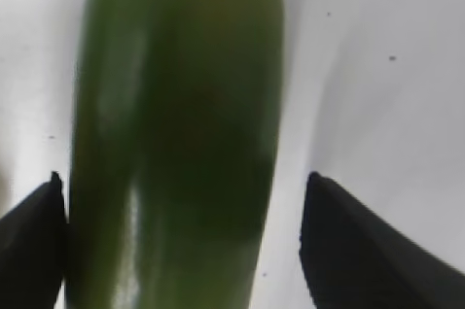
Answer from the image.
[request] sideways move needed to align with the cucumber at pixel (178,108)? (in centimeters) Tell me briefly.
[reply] About 0.1 centimeters left.
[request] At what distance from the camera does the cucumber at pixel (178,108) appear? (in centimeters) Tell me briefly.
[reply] Estimated at 9.1 centimeters.
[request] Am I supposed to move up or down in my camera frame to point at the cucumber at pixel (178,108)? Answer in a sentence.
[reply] Shift up, then it points at the cucumber at pixel (178,108).
